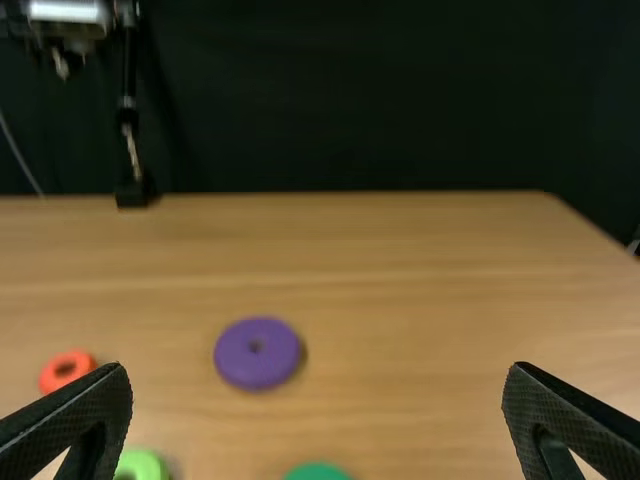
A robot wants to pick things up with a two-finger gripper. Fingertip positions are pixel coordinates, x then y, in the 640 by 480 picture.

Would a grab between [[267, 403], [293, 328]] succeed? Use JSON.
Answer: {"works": true}

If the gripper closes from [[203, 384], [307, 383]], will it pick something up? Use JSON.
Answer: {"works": false, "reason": "slips"}

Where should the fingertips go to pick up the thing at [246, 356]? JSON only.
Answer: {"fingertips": [[208, 363], [306, 351]]}

